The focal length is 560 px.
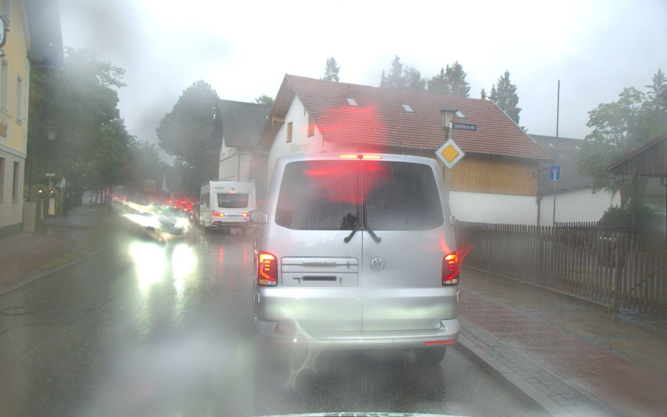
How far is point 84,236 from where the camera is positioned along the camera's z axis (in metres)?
22.4

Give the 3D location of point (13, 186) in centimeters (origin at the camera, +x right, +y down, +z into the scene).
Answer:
(-1166, -62, 2008)

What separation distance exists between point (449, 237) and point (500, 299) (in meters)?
4.41

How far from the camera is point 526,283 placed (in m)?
10.4

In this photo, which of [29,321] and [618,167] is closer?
[29,321]

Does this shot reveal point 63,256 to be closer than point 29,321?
No

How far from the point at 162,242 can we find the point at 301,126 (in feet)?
50.3

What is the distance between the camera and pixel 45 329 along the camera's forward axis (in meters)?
6.90

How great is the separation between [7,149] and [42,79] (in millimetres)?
9731

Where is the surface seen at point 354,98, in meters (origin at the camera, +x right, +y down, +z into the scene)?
(1.01, -6.47, 35.90)

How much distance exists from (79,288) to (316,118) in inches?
906

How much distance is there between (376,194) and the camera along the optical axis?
4587 millimetres

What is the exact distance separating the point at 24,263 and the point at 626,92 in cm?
2522

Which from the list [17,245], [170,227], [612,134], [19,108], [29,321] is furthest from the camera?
[612,134]

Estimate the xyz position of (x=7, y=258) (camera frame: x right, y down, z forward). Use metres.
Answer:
(-8.29, 1.26, 14.01)

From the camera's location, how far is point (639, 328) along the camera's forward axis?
22.3 ft

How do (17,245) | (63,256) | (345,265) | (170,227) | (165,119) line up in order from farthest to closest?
(165,119) > (170,227) > (17,245) > (63,256) > (345,265)

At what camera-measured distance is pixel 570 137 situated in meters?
23.6

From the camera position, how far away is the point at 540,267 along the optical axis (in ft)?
33.0

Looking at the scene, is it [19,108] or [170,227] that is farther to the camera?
[170,227]

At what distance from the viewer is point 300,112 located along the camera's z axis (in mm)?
36539

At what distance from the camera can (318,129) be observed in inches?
1340

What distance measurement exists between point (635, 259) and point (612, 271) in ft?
1.95
